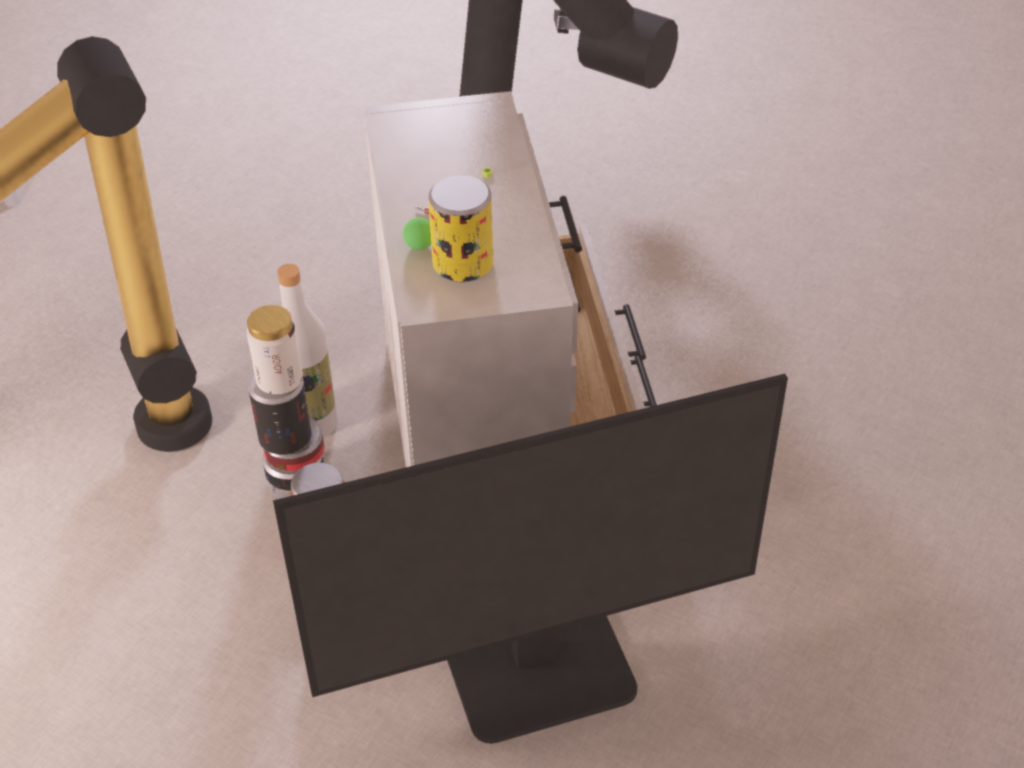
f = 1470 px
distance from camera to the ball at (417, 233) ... 5.9ft
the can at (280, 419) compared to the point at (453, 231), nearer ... the point at (453, 231)
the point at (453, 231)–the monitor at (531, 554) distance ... 1.3ft
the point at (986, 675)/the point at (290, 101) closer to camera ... the point at (986, 675)
